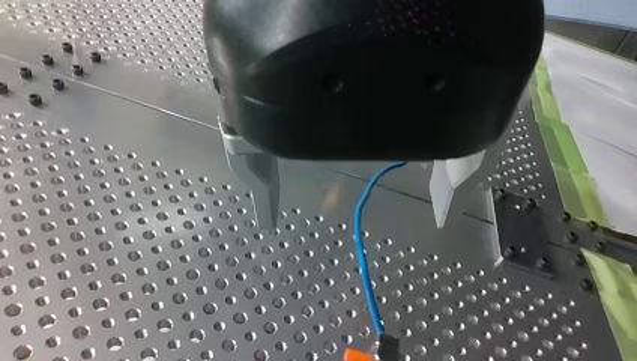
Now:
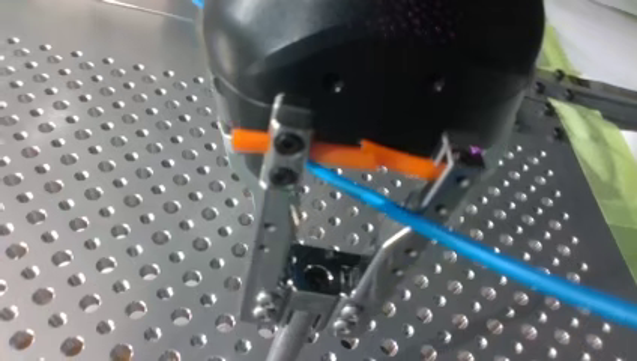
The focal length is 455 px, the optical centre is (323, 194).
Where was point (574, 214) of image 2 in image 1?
out of view
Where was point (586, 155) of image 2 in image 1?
[614, 310]
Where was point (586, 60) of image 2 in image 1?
[620, 213]
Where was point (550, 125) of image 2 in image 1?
[581, 275]
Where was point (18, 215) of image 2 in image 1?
[119, 310]
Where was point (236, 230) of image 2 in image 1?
[290, 345]
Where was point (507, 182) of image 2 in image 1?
[536, 328]
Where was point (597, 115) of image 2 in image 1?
[626, 268]
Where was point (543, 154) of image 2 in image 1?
[571, 303]
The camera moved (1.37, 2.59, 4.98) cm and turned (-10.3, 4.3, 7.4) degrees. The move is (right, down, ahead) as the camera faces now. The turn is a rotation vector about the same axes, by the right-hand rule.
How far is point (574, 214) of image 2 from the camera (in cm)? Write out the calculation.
In image 1: out of view, so can't triangulate
Depth by eye ≈ 31.5 cm
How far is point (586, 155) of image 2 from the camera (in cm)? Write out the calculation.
In image 1: (614, 310)
Lens distortion: small
Corrected for the turn = (614, 310) rotated by (10.3, -4.3, -7.4) degrees = (569, 189)
Disparity in y = 189 - 155 = 34 px
Pixels from centre = 189 - 194 = -5 px
Depth = (focal length * move down - pixels from centre * move ahead) / disparity = (455 * 2.59 - (-5) * 4.98) / 34 = (1178.45 - (-24.9)) / 34 = 1203.35 / 34 = 35.4 cm
